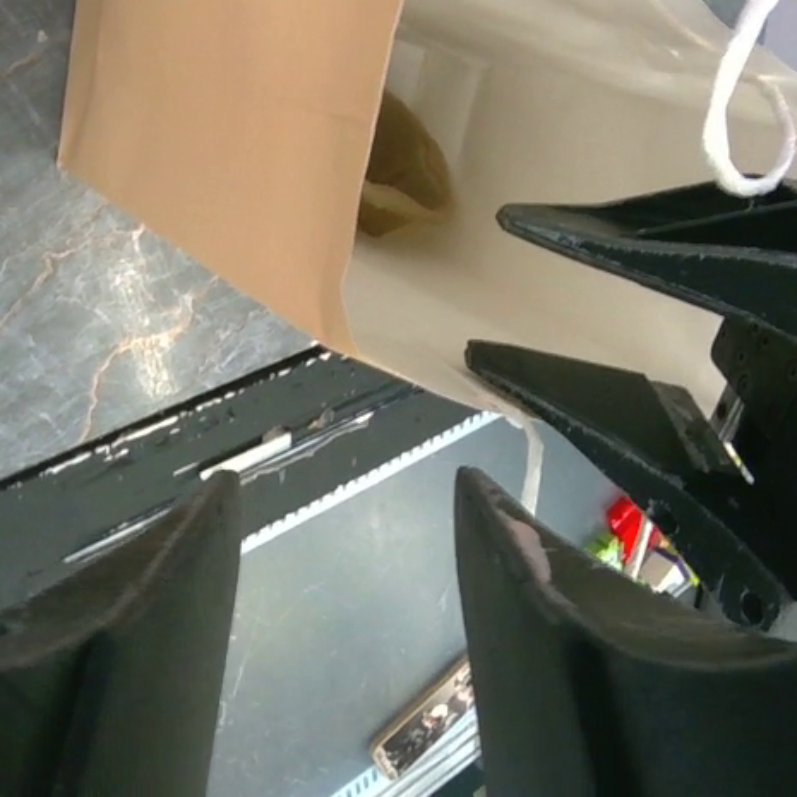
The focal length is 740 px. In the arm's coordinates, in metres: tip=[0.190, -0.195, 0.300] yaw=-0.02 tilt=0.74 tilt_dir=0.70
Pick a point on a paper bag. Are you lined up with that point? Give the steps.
Paper bag: pixel (244, 77)
Spot straight below the gripper: (13, 228)
Offset right in the picture ≈ 0.036 m
Offset up in the picture ≈ 0.073 m
Picture right, in the arm's axes = (cos(yaw), sin(yaw)) = (cos(-0.02), sin(-0.02)) = (1.000, -0.020)
Picture up, in the arm's axes = (-sin(yaw), cos(yaw)) = (0.020, 1.000)
Move = offset right · picture right + offset up · picture up = 0.036 · (1.000, -0.020) + 0.073 · (0.020, 1.000) = (0.037, 0.072) m
Target = tip + move = (0.190, -0.195) + (0.037, 0.072) = (0.227, -0.123) m
Length of the move = √(0.037² + 0.072²) = 0.081 m
Lined up (within 0.02 m)? 0.081 ≥ 0.02, so no
